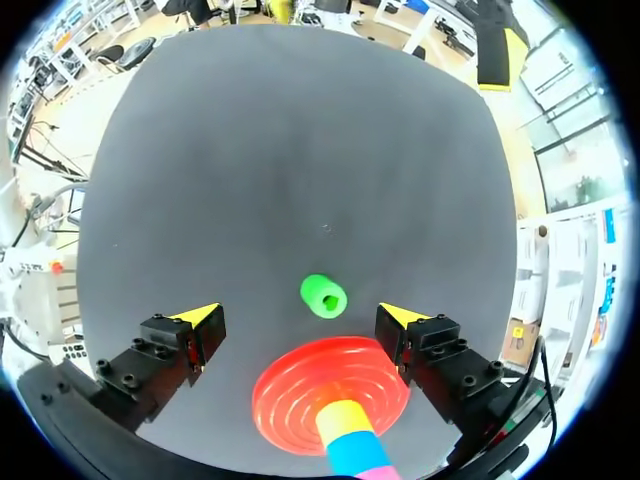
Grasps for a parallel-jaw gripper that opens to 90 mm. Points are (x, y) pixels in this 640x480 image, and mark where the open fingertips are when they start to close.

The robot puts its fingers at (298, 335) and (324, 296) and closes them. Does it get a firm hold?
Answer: No

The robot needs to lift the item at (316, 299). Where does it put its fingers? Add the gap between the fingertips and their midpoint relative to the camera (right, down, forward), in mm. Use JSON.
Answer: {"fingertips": [[299, 312], [340, 273]], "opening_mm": 45, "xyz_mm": [10, 46, 161]}

